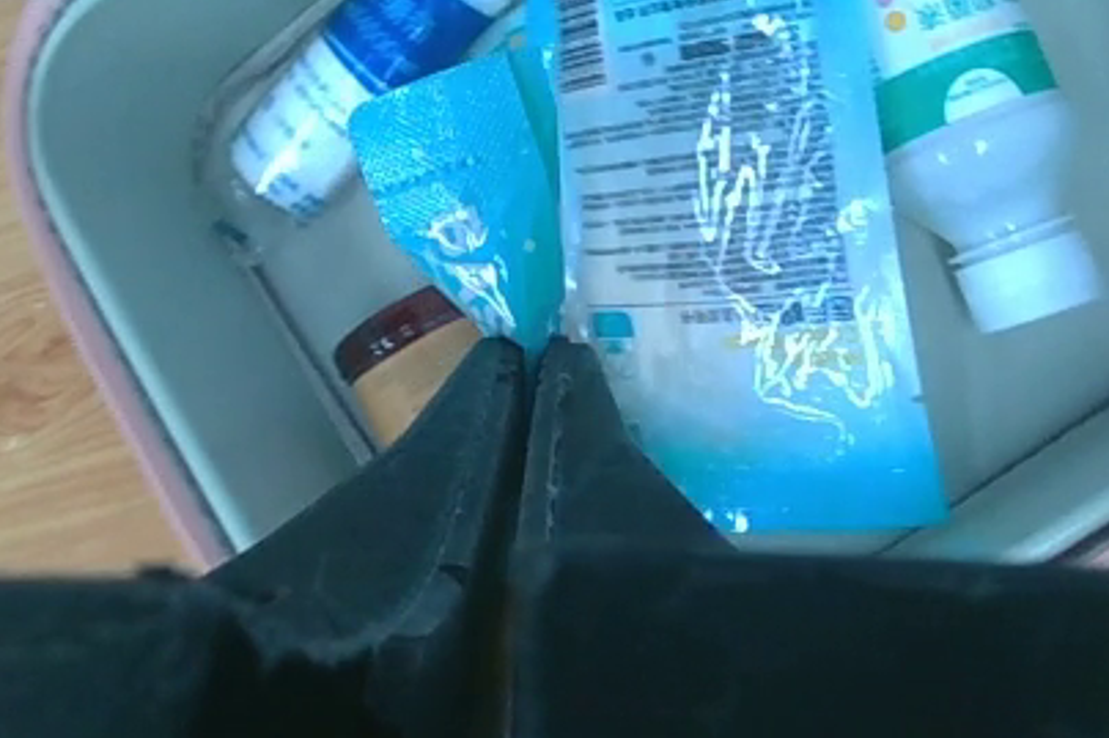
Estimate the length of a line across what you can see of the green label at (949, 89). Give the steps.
Real span ≈ 3.7 cm
Opposite edges: (880, 116), (1042, 54)
Apparent span = √((1042 - 880)² + (116 - 54)²) = 173 px
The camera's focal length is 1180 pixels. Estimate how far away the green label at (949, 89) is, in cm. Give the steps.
Distance from the camera = focal length × real span / apparent span = 1180 × 3.7 / 173 = 25.2 cm
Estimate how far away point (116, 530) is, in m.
0.35
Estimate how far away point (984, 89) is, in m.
0.25
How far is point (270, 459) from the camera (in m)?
0.28
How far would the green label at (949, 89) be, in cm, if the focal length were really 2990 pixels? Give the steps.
Distance from the camera = focal length × real span / apparent span = 2990 × 3.7 / 173 = 63.9 cm
